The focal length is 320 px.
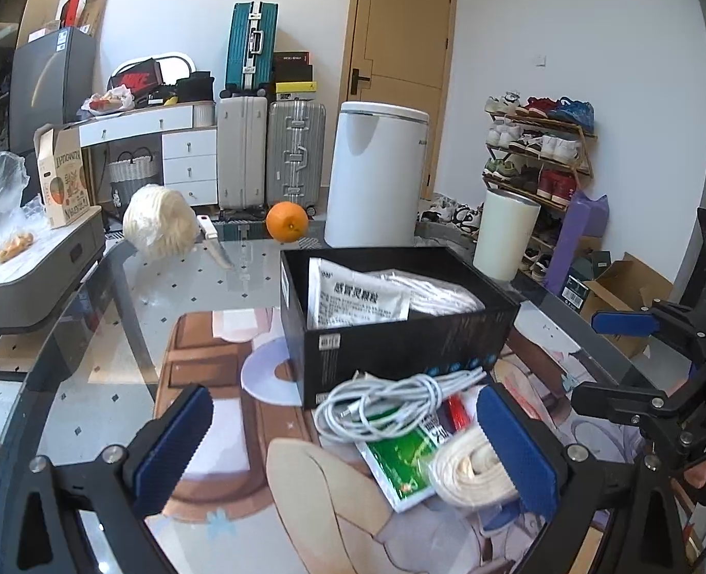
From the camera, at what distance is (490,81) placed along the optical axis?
1.801 metres

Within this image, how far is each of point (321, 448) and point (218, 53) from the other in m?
2.387

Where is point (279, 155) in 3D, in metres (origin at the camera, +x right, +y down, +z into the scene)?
(-0.438, -0.791, 1.748)

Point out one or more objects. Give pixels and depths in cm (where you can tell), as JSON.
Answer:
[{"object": "cream rope coil", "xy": [471, 471]}, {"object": "green packet", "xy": [399, 461], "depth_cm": 17.4}, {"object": "coiled white cable", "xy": [389, 405]}, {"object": "white printed packet", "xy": [356, 297], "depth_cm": 23.5}, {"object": "black box", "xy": [399, 338], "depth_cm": 20.1}, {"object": "knife", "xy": [214, 245], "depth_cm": 44.6}]

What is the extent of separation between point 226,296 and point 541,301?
424 mm

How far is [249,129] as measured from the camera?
1612 mm

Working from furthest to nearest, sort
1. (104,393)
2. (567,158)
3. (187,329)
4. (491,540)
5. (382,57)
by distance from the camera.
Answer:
(382,57)
(567,158)
(187,329)
(104,393)
(491,540)

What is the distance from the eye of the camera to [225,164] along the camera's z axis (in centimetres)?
167.6

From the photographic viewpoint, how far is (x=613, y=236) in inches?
46.97

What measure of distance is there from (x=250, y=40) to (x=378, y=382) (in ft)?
6.493

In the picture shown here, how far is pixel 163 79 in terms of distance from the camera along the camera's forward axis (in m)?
1.528

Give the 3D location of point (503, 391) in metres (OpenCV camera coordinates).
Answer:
(0.053, 0.037, 0.098)

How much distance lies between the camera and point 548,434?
73 millimetres

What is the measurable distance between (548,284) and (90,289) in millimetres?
1720

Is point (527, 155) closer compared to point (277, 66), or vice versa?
point (527, 155)

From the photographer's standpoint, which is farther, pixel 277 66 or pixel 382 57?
pixel 382 57

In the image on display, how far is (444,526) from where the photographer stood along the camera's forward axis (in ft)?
0.462

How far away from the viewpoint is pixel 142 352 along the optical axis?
0.237 metres
